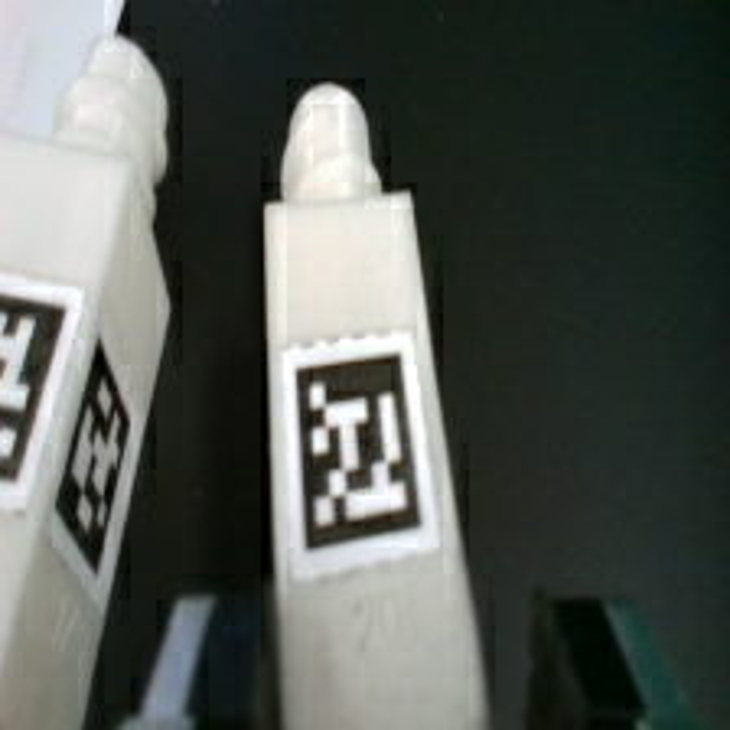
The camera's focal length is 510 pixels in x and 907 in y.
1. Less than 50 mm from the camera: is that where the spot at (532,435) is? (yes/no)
No
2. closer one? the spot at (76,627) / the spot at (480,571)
spot at (76,627)
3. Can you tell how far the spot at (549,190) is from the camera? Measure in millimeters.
149
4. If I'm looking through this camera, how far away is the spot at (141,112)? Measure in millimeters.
117
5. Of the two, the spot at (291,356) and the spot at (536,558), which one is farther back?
spot at (536,558)
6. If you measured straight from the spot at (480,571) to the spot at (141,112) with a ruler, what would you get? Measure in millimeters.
96
